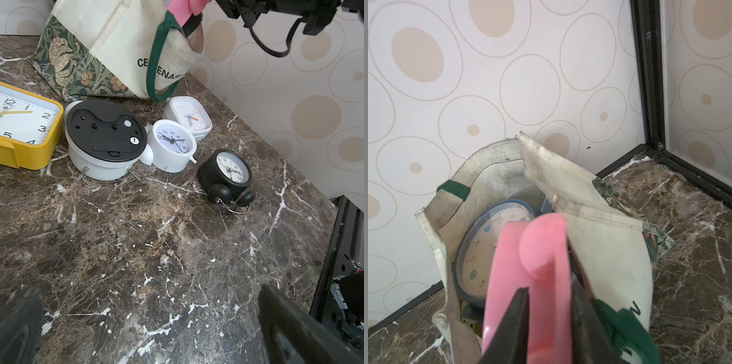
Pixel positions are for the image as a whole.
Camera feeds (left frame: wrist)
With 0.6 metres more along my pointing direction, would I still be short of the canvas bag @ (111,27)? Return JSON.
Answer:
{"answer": false}
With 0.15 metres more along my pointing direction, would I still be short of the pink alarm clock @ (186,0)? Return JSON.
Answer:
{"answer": true}
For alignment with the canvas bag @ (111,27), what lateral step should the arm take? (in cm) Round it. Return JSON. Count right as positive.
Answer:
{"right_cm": -6}
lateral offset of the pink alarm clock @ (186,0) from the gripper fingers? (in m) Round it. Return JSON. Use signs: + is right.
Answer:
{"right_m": 0.06}
